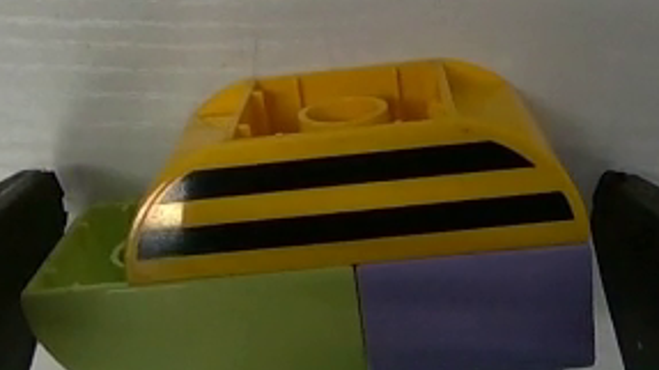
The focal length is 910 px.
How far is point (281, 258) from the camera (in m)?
0.121
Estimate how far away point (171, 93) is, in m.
0.149
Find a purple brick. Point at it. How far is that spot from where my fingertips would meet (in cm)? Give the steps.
Where the fingertips would meet: at (323, 194), depth ≈ 14.9 cm
Purple brick: at (492, 311), depth ≈ 12.1 cm
Ahead = object depth - fingertip depth = 12.1 - 14.9 = -2.8 cm
Right of the fingertips ≈ 2.3 cm
Down from the fingertips ≈ 1.2 cm
Distance = √(ahead² + right² + down²) = √((-2.8)² + 2.3² + 1.2²) = 3.8 cm
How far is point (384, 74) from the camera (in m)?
0.141
